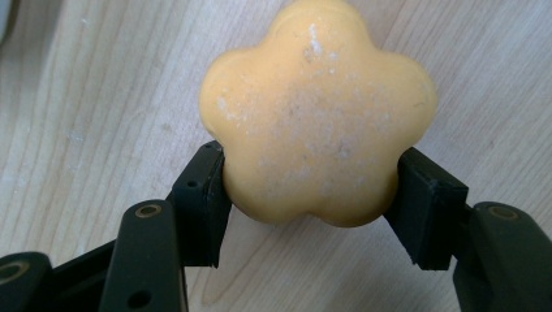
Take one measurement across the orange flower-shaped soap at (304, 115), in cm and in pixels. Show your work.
Actual size ≈ 5.8 cm
Edges: (230, 51), (393, 193)
Apparent size = √((393 − 230)² + (193 − 51)²) = 216 px
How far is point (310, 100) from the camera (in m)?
0.067
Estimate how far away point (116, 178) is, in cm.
11.3
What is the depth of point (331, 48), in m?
0.065
